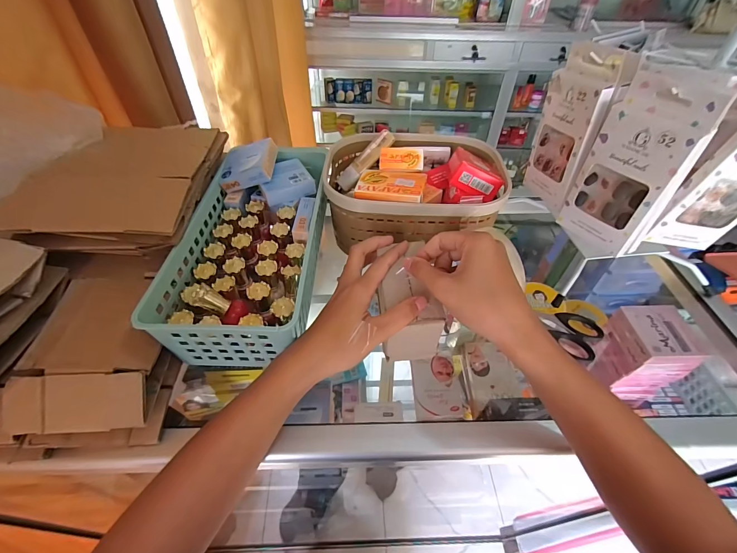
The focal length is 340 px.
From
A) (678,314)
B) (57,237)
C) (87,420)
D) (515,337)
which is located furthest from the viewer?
(678,314)

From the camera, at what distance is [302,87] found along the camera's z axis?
1.32m

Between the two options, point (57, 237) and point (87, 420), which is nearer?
point (87, 420)

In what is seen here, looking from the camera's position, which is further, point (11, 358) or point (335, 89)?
point (335, 89)

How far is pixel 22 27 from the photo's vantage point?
425 mm

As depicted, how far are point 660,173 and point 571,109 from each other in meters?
0.10

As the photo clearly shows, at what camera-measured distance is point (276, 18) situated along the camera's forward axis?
1.08m

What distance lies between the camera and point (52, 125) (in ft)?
1.26

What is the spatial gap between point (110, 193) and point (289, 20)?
3.320 ft

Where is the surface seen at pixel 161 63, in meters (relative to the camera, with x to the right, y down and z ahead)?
(-0.360, -0.371, 0.590)

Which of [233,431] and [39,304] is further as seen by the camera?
[39,304]

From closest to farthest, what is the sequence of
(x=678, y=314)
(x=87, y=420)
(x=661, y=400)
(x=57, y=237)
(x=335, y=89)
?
1. (x=87, y=420)
2. (x=57, y=237)
3. (x=678, y=314)
4. (x=661, y=400)
5. (x=335, y=89)

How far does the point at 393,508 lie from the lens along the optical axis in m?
1.13

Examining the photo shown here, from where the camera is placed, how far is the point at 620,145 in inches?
11.24

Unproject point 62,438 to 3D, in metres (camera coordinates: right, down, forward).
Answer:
(-0.253, 0.134, 0.280)

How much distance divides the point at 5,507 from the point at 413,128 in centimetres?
182.7

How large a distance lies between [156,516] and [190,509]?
0.02 m

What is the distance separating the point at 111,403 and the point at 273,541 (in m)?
1.08

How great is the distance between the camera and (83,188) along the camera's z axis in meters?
0.41

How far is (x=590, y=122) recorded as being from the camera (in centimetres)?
30.4

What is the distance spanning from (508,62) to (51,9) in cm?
151.6

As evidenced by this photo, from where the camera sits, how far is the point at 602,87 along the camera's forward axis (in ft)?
0.94

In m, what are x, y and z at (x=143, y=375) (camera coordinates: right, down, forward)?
(-0.189, 0.083, 0.284)
